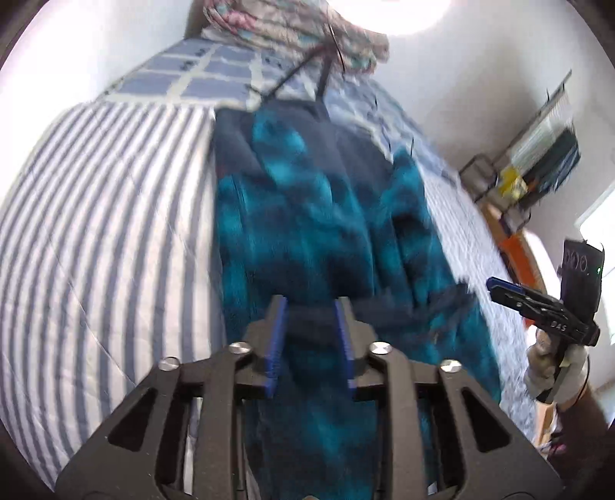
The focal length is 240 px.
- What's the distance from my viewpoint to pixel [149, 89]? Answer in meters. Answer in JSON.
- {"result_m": 0.277}
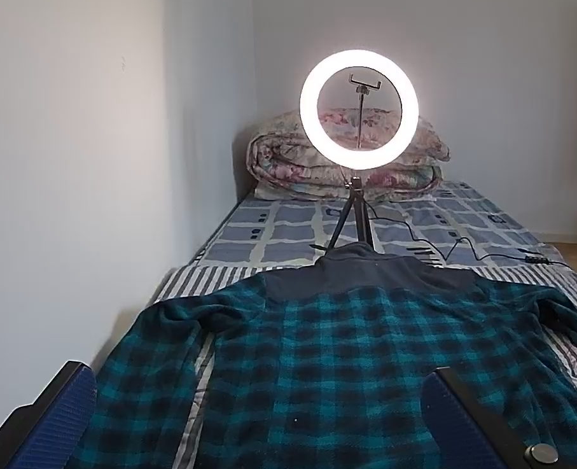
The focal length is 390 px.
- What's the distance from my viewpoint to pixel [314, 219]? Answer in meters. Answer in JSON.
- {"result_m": 1.261}
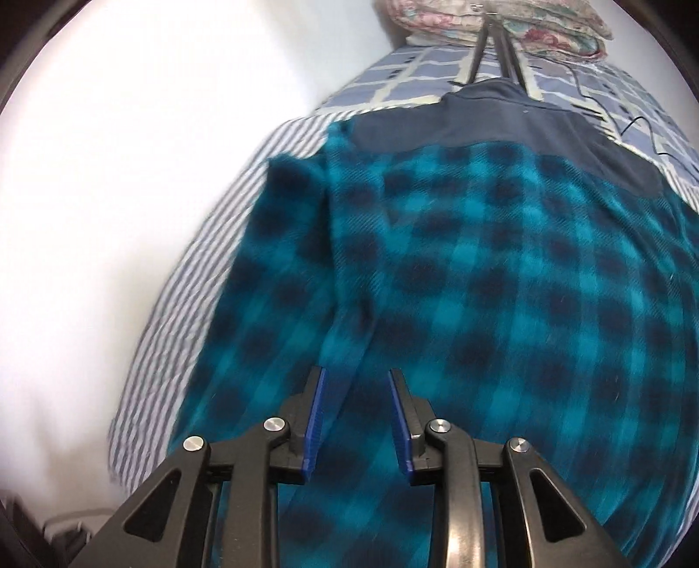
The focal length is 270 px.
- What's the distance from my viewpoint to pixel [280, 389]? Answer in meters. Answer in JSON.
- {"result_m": 0.208}
